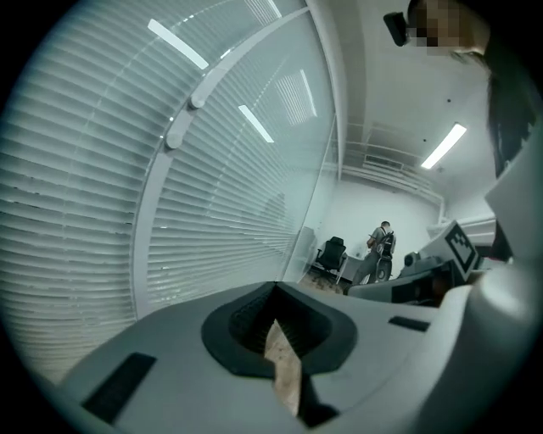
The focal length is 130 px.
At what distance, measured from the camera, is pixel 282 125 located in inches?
20.42

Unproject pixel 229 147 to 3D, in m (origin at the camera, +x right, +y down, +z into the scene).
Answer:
(-0.126, -0.203, 0.339)

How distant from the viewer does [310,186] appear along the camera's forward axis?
1.120m

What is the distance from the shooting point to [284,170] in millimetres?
652

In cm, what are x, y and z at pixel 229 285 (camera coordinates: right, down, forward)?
(-19.7, 31.4, 53.1)

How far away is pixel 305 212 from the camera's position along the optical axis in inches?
48.66

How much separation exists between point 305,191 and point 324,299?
1.025 metres

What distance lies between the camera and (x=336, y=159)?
6.906 feet

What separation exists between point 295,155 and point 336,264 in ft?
9.710

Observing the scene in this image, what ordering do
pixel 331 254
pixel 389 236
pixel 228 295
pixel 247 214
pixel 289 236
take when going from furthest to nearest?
1. pixel 331 254
2. pixel 389 236
3. pixel 289 236
4. pixel 247 214
5. pixel 228 295

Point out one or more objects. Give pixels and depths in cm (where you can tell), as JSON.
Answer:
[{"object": "standing person", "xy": [382, 247], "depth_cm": 195.3}, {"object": "black chair", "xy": [331, 253], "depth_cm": 305.2}, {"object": "knobs", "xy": [196, 101]}, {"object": "blinds", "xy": [77, 211]}]

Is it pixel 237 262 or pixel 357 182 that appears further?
pixel 357 182

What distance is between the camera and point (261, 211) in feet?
1.919

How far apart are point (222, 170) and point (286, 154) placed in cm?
39.4

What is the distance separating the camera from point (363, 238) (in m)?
3.016

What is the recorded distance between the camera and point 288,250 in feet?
3.664

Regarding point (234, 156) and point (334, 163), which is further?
point (334, 163)

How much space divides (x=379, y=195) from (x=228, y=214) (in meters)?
4.272
